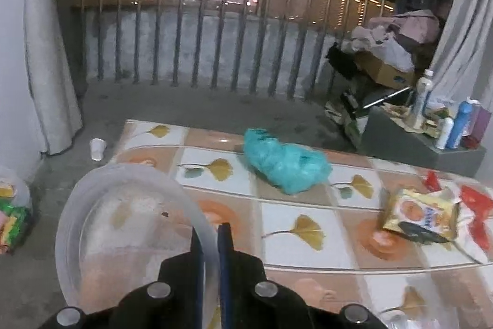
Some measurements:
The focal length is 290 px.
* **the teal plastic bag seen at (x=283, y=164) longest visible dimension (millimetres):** 112
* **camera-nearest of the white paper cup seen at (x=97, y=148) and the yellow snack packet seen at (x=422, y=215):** yellow snack packet
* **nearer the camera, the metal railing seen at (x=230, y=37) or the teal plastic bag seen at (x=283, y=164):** teal plastic bag
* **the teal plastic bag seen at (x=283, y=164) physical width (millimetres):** 56
